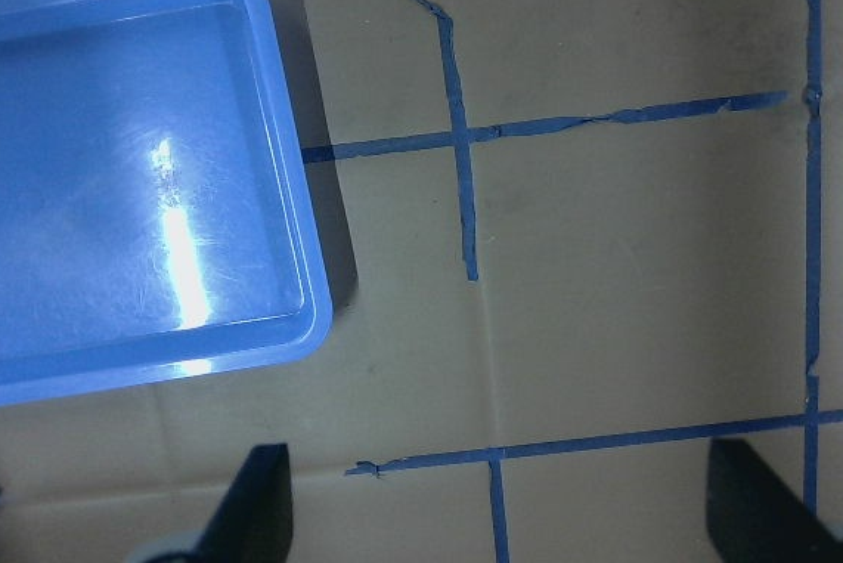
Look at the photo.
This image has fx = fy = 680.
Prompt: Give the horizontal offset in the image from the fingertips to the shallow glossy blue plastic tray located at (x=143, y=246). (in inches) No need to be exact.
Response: 9 inches to the left.

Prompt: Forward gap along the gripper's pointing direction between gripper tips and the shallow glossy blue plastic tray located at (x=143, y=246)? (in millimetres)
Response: 317 millimetres.

